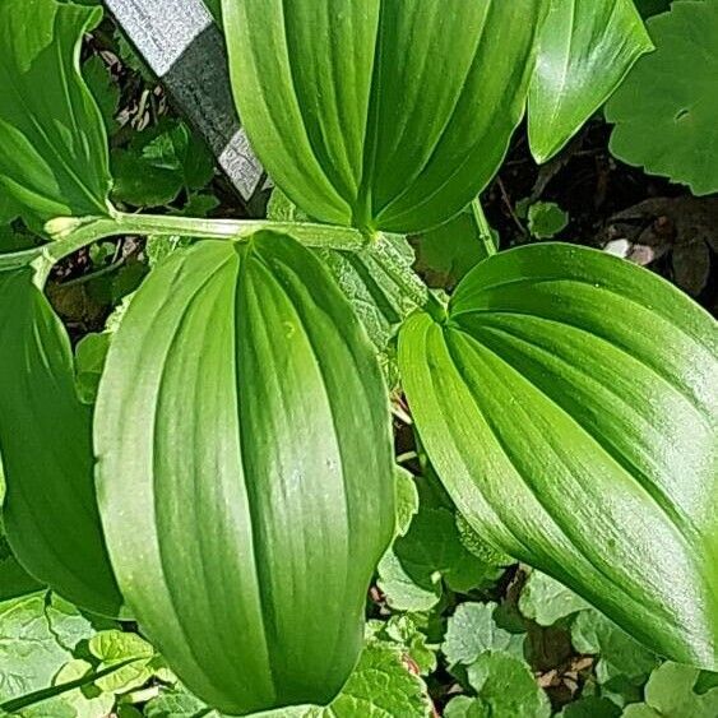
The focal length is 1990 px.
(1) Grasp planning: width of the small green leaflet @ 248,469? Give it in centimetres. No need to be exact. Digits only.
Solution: 7
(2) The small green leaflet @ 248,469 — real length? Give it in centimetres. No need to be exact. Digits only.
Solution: 10
